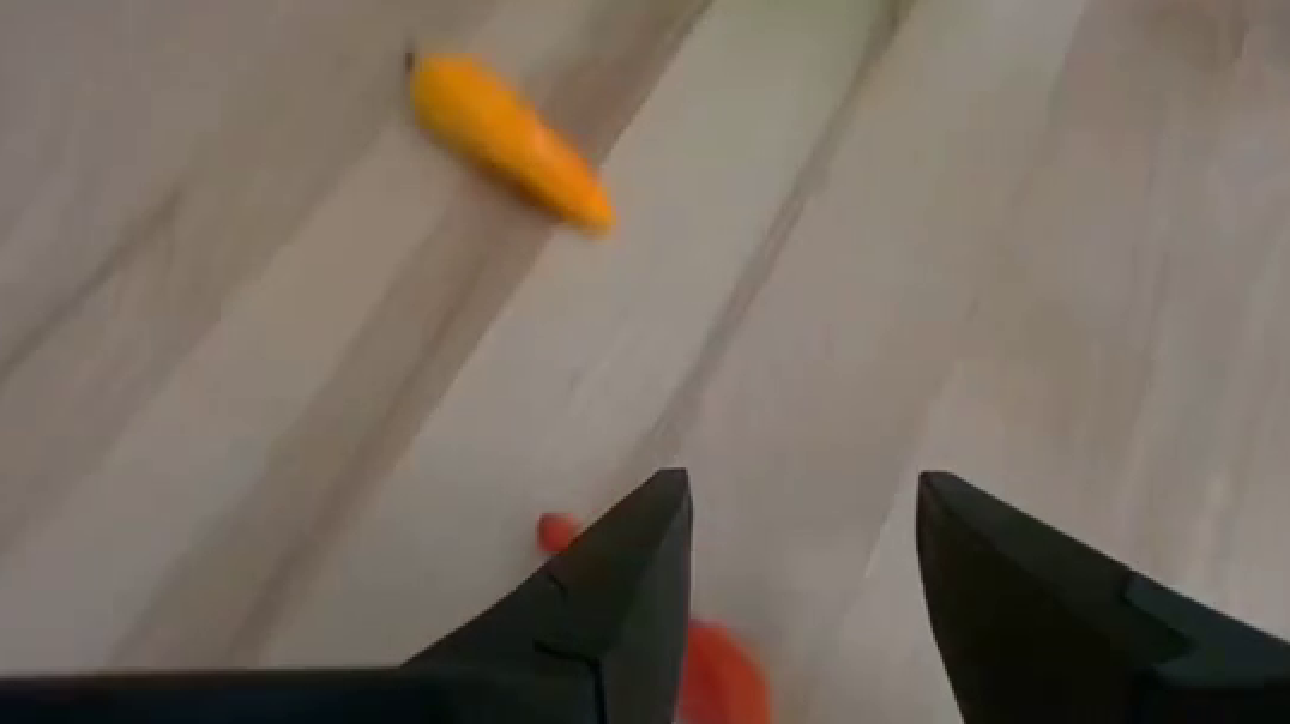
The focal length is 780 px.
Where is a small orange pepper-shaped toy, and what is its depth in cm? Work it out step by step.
Position in the image: (478, 116)
Opposite edges: (410, 64), (613, 217)
Size in the image = sqrt((613 - 410)^2 + (217 - 64)^2) = 254 px
Real size ≈ 5.6 cm
Depth = focal length * real size / size in the image = 780 * 5.6 / 254 = 17.2 cm
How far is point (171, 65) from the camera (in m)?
0.173
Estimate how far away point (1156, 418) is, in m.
0.188
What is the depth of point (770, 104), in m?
0.199
